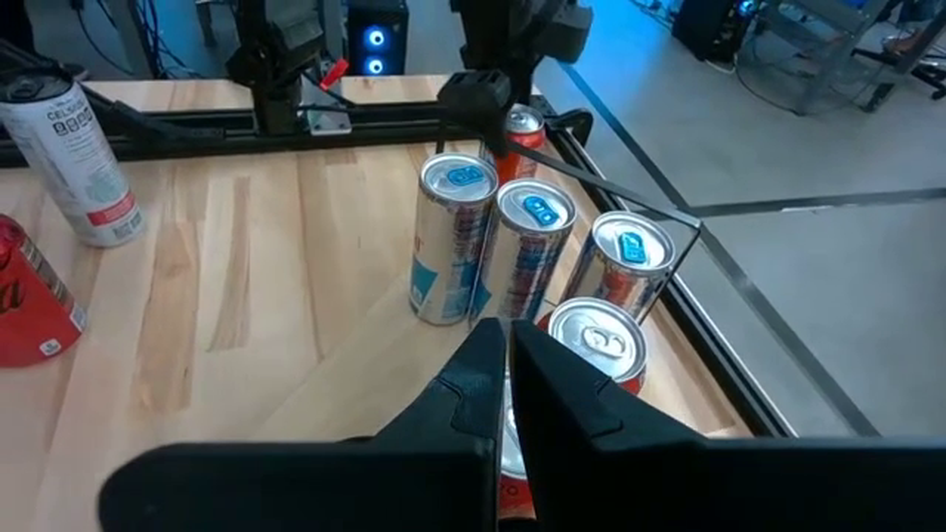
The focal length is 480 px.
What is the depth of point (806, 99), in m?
2.851
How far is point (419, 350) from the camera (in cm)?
37.9
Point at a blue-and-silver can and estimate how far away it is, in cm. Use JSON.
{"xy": [458, 176], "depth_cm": 31.8}
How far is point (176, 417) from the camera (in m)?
0.361
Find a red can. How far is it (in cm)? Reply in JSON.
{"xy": [40, 312], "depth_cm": 34.7}
